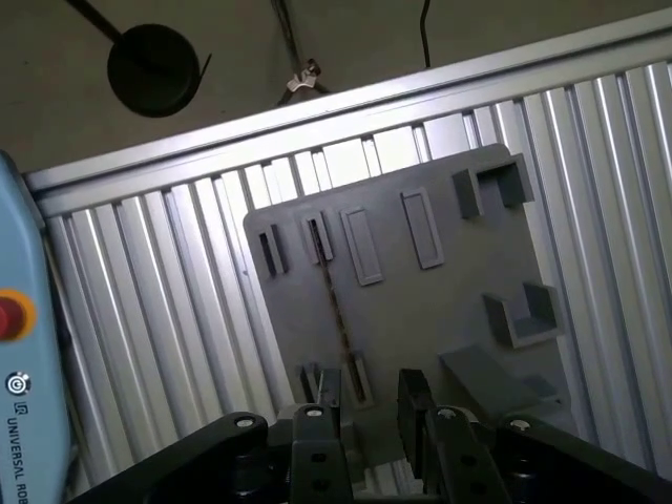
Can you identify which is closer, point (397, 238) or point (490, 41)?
point (397, 238)

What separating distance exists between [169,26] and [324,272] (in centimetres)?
107.7

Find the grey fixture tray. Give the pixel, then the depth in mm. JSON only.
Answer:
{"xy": [421, 306], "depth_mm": 312}

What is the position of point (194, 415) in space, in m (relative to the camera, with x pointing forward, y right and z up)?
(0.324, -0.111, -0.125)

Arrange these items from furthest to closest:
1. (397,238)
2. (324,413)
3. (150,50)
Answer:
1. (150,50)
2. (397,238)
3. (324,413)

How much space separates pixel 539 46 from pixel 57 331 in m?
0.422

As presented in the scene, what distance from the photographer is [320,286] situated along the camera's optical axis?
310 mm

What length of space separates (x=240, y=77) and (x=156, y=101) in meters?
0.225

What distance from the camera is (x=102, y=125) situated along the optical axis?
1.096 m

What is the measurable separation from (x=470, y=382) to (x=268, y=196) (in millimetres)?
192

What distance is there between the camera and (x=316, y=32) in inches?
42.18

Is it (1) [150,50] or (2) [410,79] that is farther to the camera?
(1) [150,50]

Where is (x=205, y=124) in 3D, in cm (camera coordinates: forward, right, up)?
(109.7, -34.9, 35.0)

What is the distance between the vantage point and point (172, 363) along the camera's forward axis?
32.2cm

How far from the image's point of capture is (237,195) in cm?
31.5

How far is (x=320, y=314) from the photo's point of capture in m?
0.312

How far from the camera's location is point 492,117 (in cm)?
31.3

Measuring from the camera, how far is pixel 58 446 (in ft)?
0.962
